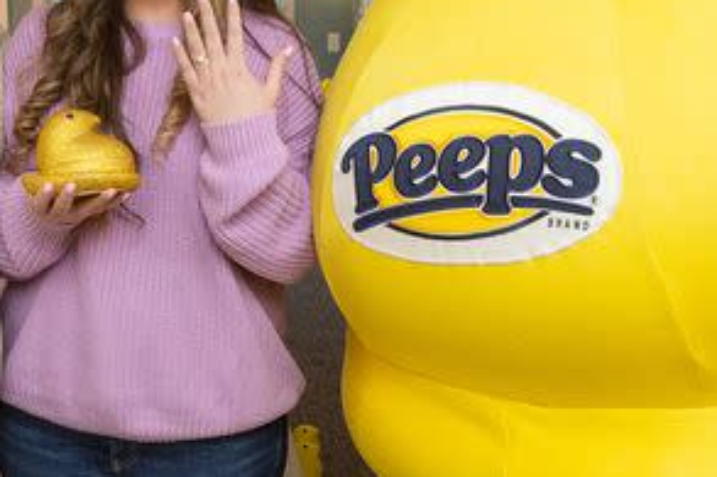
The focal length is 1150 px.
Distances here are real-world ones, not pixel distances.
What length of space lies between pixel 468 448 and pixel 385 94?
337 mm

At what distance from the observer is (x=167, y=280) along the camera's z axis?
132 centimetres

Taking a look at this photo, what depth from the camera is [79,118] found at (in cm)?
123

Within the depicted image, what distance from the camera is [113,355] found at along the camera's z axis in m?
1.30

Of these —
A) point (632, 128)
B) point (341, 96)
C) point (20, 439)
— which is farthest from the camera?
point (20, 439)

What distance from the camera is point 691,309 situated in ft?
3.15

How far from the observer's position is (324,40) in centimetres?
768

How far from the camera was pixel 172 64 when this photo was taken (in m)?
1.36

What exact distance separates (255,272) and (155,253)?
0.12 meters

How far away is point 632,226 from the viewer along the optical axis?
95cm

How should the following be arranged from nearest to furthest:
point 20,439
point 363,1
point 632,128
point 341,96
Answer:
point 632,128 → point 341,96 → point 20,439 → point 363,1

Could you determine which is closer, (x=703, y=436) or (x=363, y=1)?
(x=703, y=436)

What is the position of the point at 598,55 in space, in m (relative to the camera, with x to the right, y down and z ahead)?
(0.20, -0.15, 0.97)

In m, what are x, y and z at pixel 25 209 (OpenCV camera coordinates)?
(-0.38, -0.03, 1.30)

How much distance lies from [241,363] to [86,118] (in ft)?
1.09

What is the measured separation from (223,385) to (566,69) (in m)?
0.57

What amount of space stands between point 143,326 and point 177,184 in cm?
17

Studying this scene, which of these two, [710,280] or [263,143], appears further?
[263,143]

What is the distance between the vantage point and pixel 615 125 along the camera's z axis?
37.4 inches

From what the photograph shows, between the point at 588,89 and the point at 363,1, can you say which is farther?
the point at 363,1

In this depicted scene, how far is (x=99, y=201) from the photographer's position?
4.03 feet

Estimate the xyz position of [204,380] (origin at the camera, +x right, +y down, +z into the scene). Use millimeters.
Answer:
(-175, 160, 1317)

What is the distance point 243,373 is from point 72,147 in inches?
13.0
